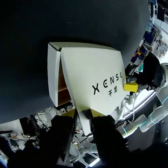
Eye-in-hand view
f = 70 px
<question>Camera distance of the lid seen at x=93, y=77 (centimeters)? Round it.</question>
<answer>The lid seen at x=93, y=77 sits about 11 cm away.</answer>
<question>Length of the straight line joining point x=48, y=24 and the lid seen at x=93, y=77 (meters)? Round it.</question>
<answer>0.11 m</answer>
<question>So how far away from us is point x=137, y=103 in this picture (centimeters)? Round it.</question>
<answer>The depth is 401 cm.</answer>
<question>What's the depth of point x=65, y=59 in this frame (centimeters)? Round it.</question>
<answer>Around 8 cm.</answer>
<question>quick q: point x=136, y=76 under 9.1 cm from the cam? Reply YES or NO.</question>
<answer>NO</answer>
